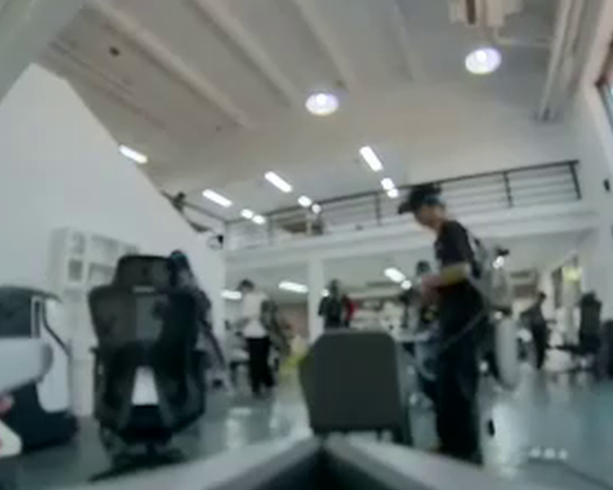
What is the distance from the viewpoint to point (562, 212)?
15.532ft

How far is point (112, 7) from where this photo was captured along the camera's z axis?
4.783 m

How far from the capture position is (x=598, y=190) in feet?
13.788

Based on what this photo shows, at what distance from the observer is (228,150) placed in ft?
26.059

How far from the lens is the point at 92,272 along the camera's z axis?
10.898ft

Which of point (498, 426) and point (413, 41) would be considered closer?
point (498, 426)

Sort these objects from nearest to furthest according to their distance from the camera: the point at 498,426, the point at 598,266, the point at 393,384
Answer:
the point at 393,384
the point at 498,426
the point at 598,266

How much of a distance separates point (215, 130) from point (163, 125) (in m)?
1.267

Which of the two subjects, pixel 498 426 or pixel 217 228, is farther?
pixel 217 228

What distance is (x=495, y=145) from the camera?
18.133 ft

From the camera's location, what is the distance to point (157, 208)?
181.09 inches

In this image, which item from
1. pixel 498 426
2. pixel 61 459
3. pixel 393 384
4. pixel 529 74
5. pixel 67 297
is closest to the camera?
pixel 393 384

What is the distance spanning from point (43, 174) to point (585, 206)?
24.604 feet

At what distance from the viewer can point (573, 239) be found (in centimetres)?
498.1

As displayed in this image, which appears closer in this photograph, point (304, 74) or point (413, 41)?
point (413, 41)

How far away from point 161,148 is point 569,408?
31.167 ft

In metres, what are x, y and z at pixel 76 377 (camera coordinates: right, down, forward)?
(-2.287, 1.261, 2.817)

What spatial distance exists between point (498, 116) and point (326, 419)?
20.980ft

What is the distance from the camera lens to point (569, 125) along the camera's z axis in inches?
194.77

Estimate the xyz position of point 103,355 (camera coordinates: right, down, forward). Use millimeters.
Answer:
(-916, 478, 1335)

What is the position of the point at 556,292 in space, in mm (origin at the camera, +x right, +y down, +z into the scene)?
(4855, 859, 5521)

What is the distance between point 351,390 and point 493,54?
552.2 centimetres

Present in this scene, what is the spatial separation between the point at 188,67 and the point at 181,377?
6618 mm
